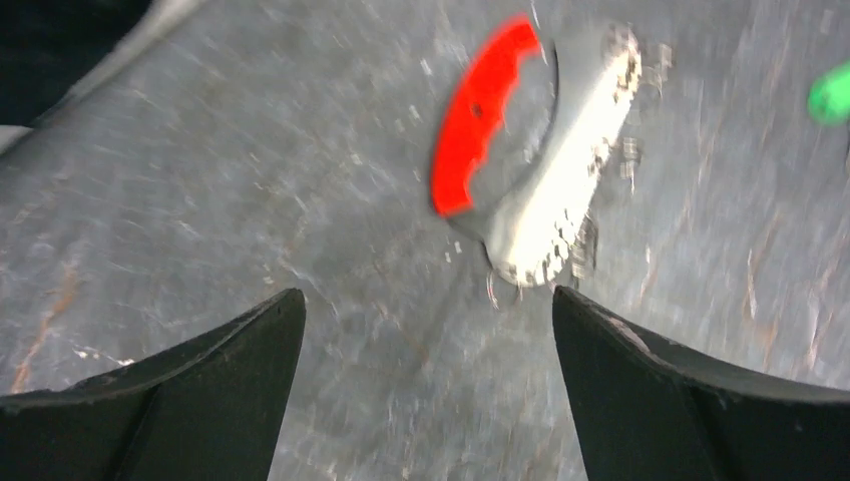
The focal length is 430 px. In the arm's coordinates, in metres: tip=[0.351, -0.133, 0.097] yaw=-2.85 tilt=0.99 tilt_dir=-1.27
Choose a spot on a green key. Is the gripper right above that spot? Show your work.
Green key: pixel (830, 89)
Where the gripper would land: (430, 293)
Error right in the image ≈ 0.223 m
Error up in the image ≈ 0.111 m
Image right, in the arm's axes = (cos(yaw), sin(yaw)) = (cos(-2.85), sin(-2.85)) = (-0.958, -0.287)
Image up, in the arm's axes = (-sin(yaw), cos(yaw)) = (0.287, -0.958)
Move = error right × image right + error up × image up = 0.223 × (-0.958, -0.287) + 0.111 × (0.287, -0.958) = (-0.182, -0.170) m
Target = tip + move = (0.351, -0.133) + (-0.182, -0.170) = (0.169, -0.303) m
Distance to move = √((-0.182)² + (-0.170)²) = 0.249 m
Lined up (within 0.02 m)? 0.249 ≥ 0.02, so no
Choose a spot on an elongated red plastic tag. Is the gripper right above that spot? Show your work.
Elongated red plastic tag: pixel (473, 120)
Where the gripper would land: (430, 293)
Error right in the image ≈ 0.024 m
Error up in the image ≈ 0.092 m
Image right, in the arm's axes = (cos(yaw), sin(yaw)) = (cos(-2.85), sin(-2.85)) = (-0.958, -0.287)
Image up, in the arm's axes = (-sin(yaw), cos(yaw)) = (0.287, -0.958)
Move = error right × image right + error up × image up = 0.024 × (-0.958, -0.287) + 0.092 × (0.287, -0.958) = (0.003, -0.095) m
Target = tip + move = (0.351, -0.133) + (0.003, -0.095) = (0.354, -0.228) m
Distance to move = √(0.003² + (-0.095)²) = 0.095 m
Lined up (within 0.02 m)? 0.095 ≥ 0.02, so no
